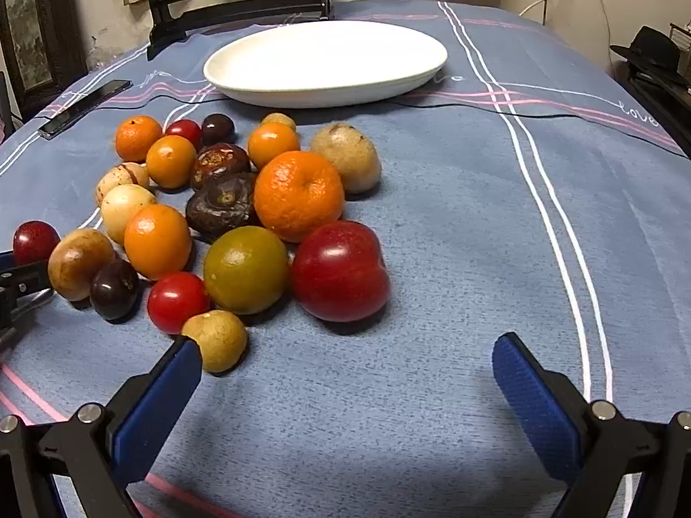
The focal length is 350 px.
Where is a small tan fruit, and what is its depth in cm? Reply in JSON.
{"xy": [342, 144], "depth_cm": 18.2}
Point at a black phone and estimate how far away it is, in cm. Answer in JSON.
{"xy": [76, 111], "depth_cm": 36.4}
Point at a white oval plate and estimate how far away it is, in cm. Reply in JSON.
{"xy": [326, 62], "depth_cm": 36.5}
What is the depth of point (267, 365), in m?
0.14
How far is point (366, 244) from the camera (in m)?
0.14
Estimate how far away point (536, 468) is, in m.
0.10
